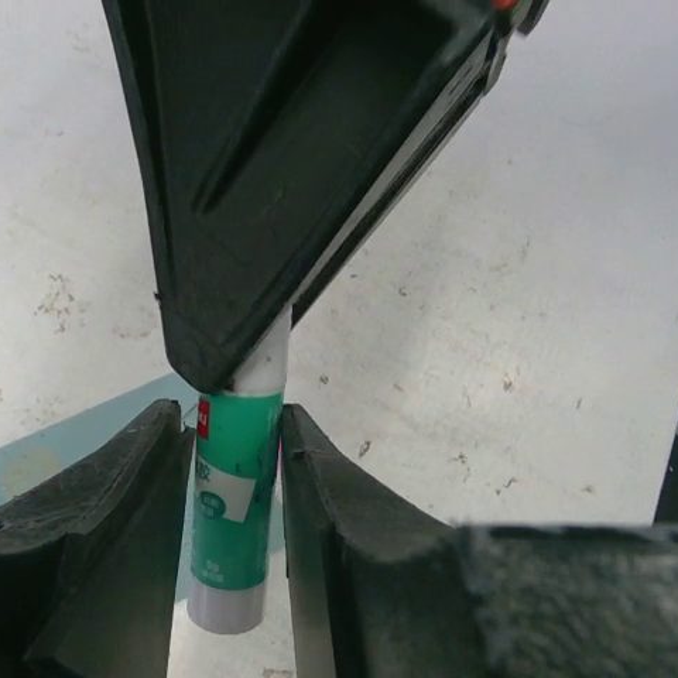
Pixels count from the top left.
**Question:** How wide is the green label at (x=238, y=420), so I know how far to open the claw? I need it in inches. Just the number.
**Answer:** 0.7

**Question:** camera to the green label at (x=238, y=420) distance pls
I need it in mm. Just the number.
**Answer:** 129

